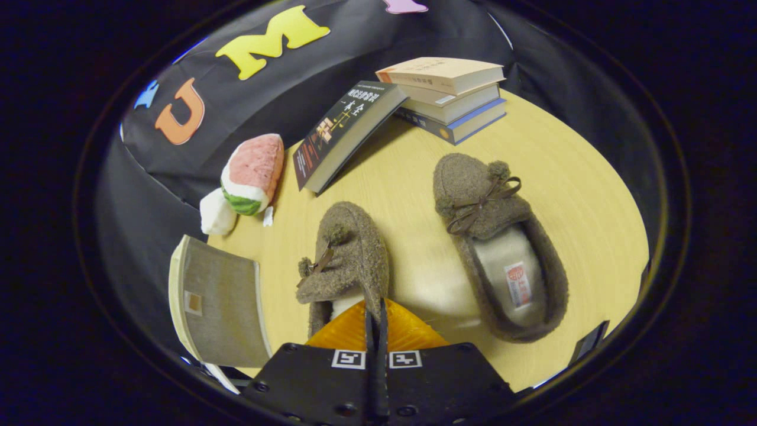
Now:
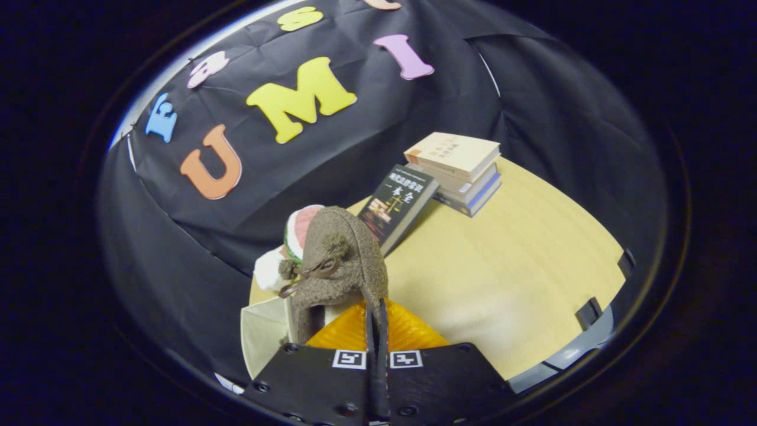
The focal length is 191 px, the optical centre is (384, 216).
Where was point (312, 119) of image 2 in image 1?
[277, 54]
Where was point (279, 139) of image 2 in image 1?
[241, 77]
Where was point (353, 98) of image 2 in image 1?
[326, 31]
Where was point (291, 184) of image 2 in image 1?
[251, 118]
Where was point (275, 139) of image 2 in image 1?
[237, 77]
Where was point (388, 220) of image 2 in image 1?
[328, 139]
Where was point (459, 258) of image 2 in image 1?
[422, 201]
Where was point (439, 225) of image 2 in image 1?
[404, 152]
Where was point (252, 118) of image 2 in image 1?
[219, 65]
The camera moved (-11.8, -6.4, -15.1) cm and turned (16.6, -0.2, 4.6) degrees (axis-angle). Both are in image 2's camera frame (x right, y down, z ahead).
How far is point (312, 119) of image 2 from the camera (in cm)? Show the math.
In image 1: (277, 54)
Lens distortion: too large to triangulate
Depth by eye ≈ 58.3 cm
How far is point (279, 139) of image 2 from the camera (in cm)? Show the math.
In image 1: (241, 77)
Lens distortion: too large to triangulate
Depth by eye ≈ 58.7 cm
